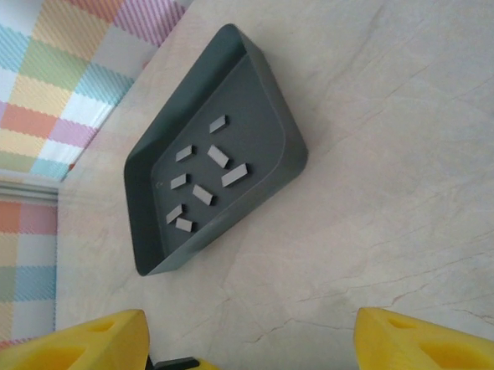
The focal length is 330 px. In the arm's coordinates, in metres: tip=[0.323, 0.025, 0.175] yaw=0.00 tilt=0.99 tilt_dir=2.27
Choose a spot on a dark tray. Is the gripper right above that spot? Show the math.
Dark tray: at (230, 83)
Where the gripper would land: (434, 298)
Gap right in the image ~ -0.185 m
Gap up in the image ~ 0.238 m
Image right, in the arm's axes = (cos(yaw), sin(yaw)) = (cos(0.00), sin(0.00)) = (1.000, 0.000)
Image up, in the arm's axes = (-sin(yaw), cos(yaw)) = (0.000, 1.000)
Move = gap right * image right + gap up * image up = -0.185 * (1.000, 0.000) + 0.238 * (0.000, 1.000) = (-0.185, 0.238) m
Target = tip + move = (0.323, 0.025) + (-0.185, 0.238) = (0.138, 0.263) m
Distance to move = sqrt((-0.185)**2 + 0.238**2) = 0.301 m
Lined up (within 0.02 m)? 0.301 >= 0.02, so no
